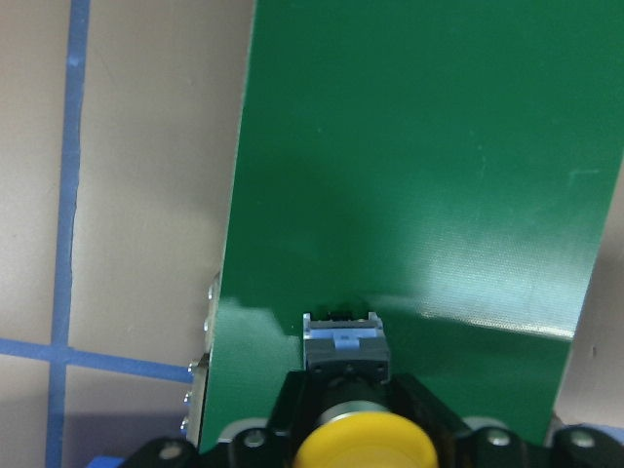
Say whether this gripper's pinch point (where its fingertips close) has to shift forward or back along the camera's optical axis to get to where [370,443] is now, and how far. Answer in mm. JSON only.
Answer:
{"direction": "back", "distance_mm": 46}

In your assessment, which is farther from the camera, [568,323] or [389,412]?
[568,323]

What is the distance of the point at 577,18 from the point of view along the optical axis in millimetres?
165

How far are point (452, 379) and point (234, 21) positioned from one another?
20.3 centimetres

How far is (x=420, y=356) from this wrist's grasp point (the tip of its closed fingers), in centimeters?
4.4

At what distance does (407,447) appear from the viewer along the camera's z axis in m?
0.115

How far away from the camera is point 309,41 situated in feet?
0.551

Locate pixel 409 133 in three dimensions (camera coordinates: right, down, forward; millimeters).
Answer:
(36, -39, 174)

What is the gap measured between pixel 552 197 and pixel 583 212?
0.046 ft

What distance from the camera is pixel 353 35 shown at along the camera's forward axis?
167 mm

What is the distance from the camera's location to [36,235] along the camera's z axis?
0.255m

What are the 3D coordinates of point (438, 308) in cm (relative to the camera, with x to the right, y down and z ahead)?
(5.1, 3.0, 18.6)

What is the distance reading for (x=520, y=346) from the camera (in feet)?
0.619

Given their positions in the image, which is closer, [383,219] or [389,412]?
[389,412]

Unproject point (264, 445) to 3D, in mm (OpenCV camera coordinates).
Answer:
(-12, 51, 110)

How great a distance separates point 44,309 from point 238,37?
19.0 centimetres

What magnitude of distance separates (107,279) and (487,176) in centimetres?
21.0

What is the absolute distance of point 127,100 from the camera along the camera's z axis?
9.51 inches

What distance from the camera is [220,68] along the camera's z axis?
0.782 ft

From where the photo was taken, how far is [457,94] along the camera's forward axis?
0.560 feet

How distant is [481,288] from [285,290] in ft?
0.262

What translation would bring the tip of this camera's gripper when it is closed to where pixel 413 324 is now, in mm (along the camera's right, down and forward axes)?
(29, -21, 27)

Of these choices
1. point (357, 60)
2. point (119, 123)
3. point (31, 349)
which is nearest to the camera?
point (357, 60)

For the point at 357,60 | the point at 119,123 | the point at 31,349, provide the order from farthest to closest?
the point at 31,349, the point at 119,123, the point at 357,60

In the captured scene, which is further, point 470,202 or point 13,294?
point 13,294

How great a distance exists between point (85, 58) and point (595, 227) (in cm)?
25.5

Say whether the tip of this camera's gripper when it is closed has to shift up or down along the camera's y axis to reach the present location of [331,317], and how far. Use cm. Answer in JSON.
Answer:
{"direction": "up", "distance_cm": 2.4}
